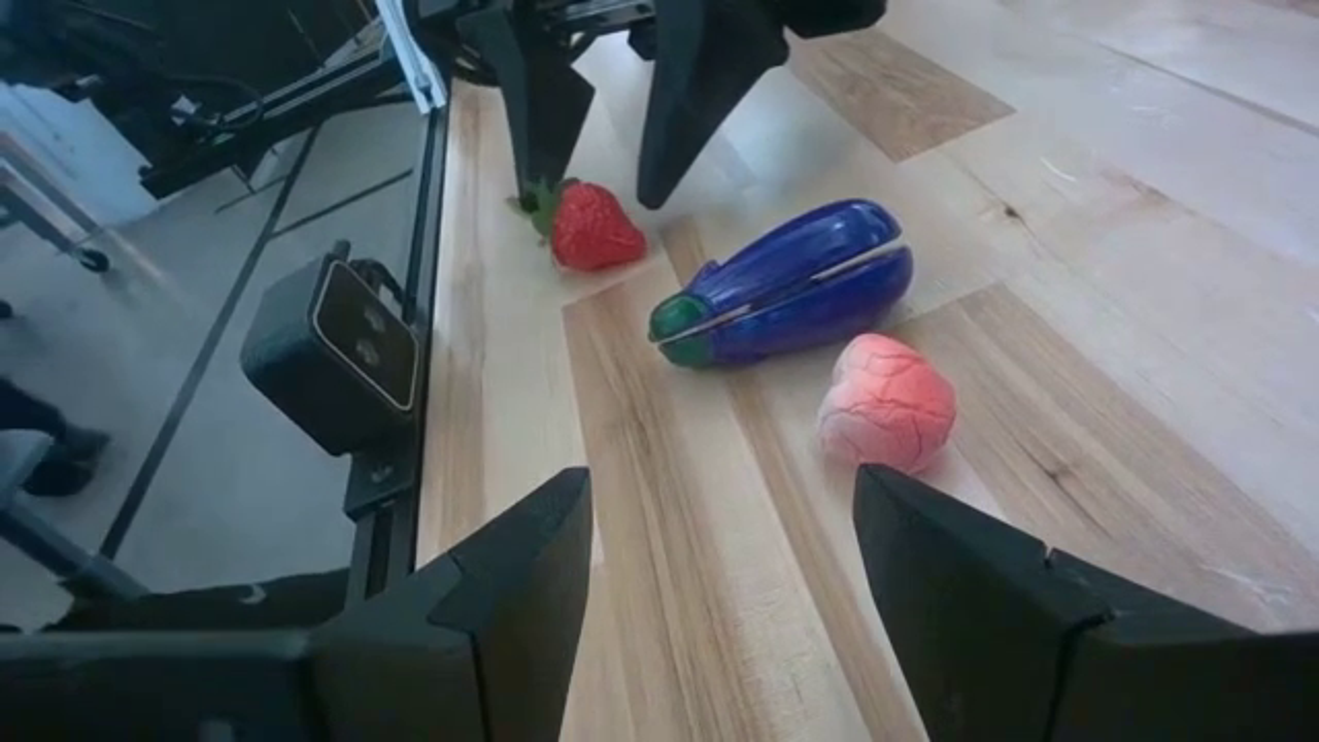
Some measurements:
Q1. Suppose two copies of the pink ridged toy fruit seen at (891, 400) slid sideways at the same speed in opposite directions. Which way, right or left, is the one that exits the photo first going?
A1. right

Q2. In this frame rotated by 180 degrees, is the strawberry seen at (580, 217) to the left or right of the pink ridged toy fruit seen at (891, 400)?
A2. right

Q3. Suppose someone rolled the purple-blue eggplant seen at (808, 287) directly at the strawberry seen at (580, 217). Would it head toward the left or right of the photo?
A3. left

